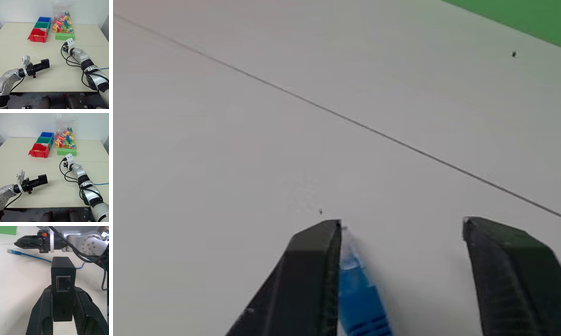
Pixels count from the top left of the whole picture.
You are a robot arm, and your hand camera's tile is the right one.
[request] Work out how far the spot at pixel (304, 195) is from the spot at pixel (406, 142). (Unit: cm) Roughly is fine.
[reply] 4 cm or so.
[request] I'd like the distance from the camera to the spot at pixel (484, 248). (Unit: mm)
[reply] The camera is 85 mm from the spot at pixel (484, 248).
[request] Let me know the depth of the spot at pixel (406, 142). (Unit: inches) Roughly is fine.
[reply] Maybe 6 in.
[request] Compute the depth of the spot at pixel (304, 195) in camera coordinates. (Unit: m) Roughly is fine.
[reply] It's 0.15 m away.
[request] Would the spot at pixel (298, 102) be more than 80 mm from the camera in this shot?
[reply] Yes.
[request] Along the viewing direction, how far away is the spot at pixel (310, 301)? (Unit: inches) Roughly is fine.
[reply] It's about 3 in away.
